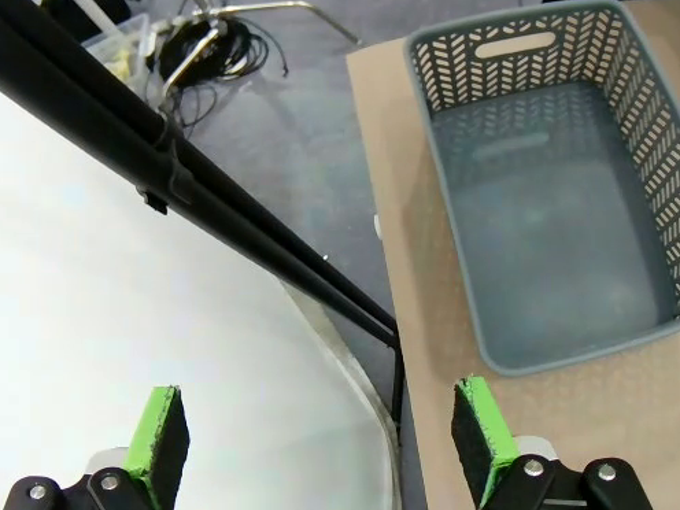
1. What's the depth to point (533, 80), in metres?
0.487 m
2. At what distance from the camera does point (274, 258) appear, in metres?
0.473 m
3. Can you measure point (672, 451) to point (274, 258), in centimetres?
43.3 cm
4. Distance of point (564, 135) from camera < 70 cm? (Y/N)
Y
